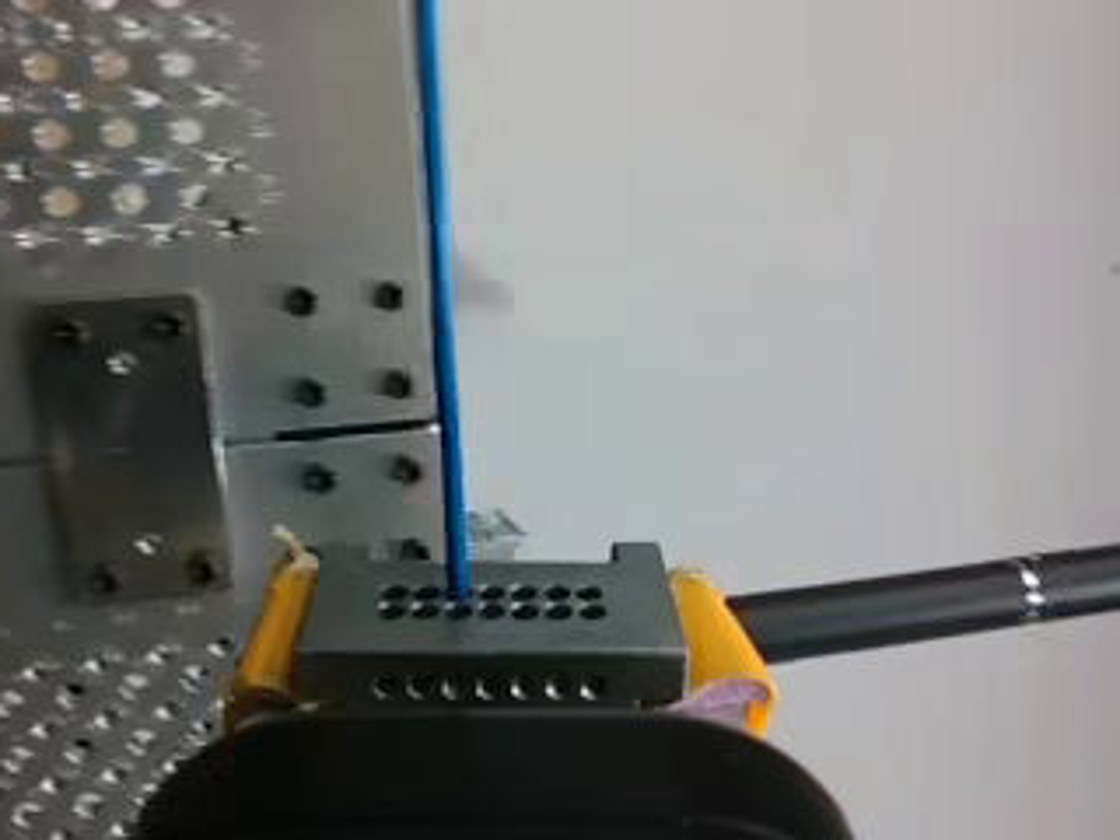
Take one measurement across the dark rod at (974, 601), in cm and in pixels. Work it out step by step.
True size ≈ 2.8 cm
Edge pixels: (970, 566), (979, 632)
Size in pixels = √((979 − 970)² + (632 − 566)²) = 67 px
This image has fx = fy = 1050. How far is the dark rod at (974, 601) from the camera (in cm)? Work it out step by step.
Distance from the camera = focal length × true size ÷ size in pixels = 1050 × 2.8 ÷ 67 = 43.9 cm
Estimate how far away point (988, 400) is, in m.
0.436
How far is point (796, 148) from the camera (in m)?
0.396
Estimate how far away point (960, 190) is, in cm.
41.4
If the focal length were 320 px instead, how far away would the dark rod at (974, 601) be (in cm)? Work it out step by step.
Distance from the camera = focal length × true size ÷ size in pixels = 320 × 2.8 ÷ 67 = 13.4 cm
